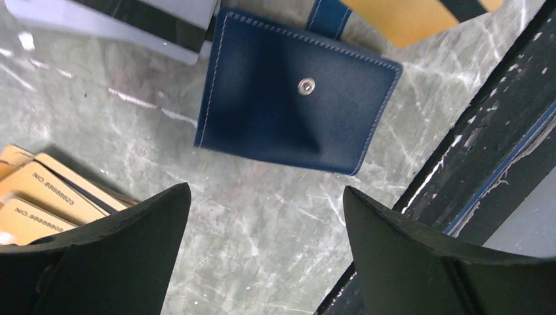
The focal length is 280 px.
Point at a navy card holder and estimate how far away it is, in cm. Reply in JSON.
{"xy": [297, 88], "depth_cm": 15.2}
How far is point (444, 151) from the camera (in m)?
0.22
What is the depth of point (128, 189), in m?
0.17
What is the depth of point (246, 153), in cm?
16.2
